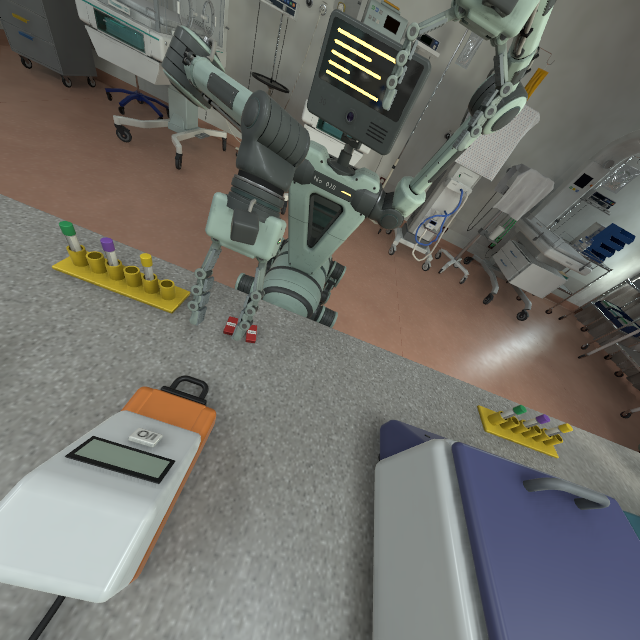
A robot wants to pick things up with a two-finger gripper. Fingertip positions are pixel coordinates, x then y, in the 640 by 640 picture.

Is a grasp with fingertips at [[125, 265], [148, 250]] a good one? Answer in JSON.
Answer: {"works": false, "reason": "misses"}

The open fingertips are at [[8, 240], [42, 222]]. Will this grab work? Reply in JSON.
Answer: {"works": false, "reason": "misses"}

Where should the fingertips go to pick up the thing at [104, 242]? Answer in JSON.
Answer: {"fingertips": [[96, 247], [131, 259]]}

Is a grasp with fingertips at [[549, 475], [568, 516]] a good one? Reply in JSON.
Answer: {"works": true}

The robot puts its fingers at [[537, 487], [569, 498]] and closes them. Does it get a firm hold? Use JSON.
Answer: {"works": false, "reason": "too_narrow"}

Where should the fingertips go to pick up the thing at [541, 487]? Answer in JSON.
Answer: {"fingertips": [[546, 466], [569, 525]]}

